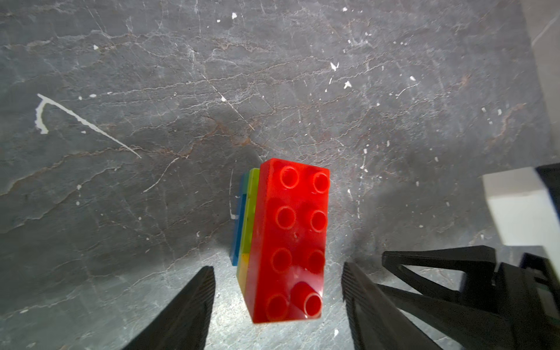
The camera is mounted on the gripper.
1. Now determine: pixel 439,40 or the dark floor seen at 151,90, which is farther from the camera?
pixel 439,40
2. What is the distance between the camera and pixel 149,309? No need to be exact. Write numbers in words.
thirteen centimetres
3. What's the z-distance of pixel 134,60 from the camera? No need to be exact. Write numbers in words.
fifteen centimetres
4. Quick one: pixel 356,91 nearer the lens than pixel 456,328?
no
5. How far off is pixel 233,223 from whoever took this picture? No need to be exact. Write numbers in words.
sixteen centimetres
